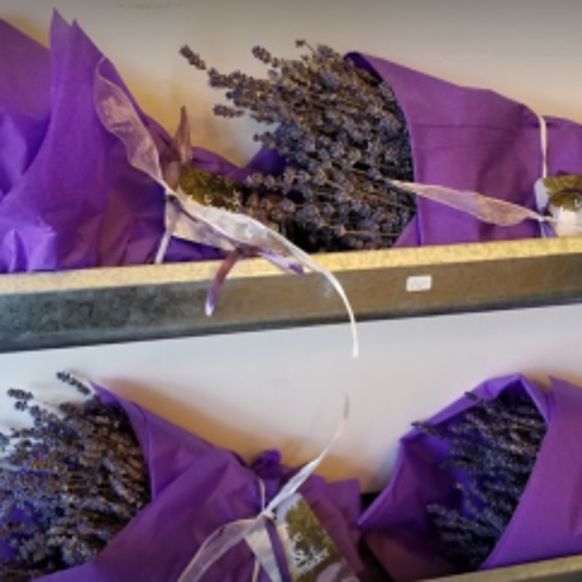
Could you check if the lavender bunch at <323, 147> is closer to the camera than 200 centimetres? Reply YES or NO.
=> YES
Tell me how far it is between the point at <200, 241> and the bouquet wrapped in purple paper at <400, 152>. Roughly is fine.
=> It comes to 17 centimetres.
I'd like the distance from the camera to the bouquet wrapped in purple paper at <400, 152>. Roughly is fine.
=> Looks like 90 centimetres.
